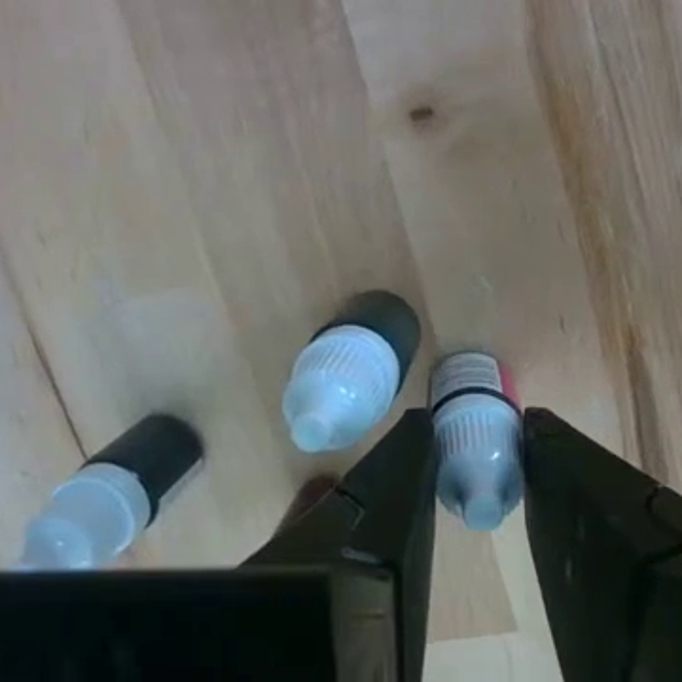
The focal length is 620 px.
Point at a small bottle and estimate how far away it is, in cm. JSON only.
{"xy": [355, 358], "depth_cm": 9.8}
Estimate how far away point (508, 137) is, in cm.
11.9
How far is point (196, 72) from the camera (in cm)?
12.3
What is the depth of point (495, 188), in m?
0.122
